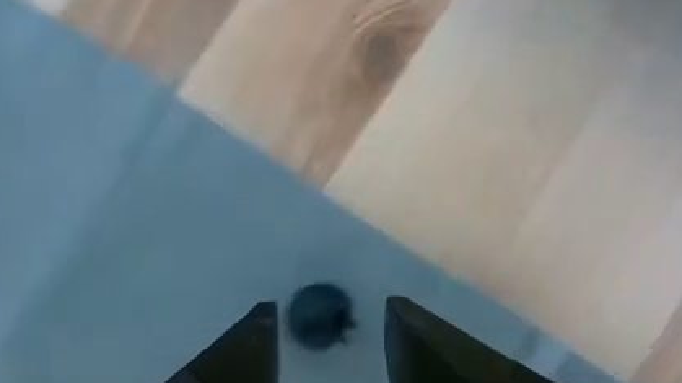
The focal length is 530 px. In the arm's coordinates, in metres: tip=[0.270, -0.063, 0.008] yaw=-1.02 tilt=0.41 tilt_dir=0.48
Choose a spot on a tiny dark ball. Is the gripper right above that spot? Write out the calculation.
Tiny dark ball: pixel (319, 321)
Going straight down, the gripper lands at: (320, 312)
Error right in the picture ≈ 0.000 m
Error up in the picture ≈ -0.002 m
Picture right, in the arm's axes = (cos(yaw), sin(yaw)) = (cos(-1.02), sin(-1.02)) = (0.523, -0.852)
Picture up, in the arm's axes = (-sin(yaw), cos(yaw)) = (0.852, 0.523)
Move = error right × picture right + error up × picture up = 0.000 × (0.523, -0.852) + (-0.002) × (0.852, 0.523) = (-0.002, -0.001) m
New position = tip + move = (0.270, -0.063) + (-0.002, -0.001) = (0.268, -0.064) m
Distance to move = √((-0.002)² + (-0.001)²) = 0.002 m
Lined up (within 0.02 m)? 0.002 < 0.02, so yes
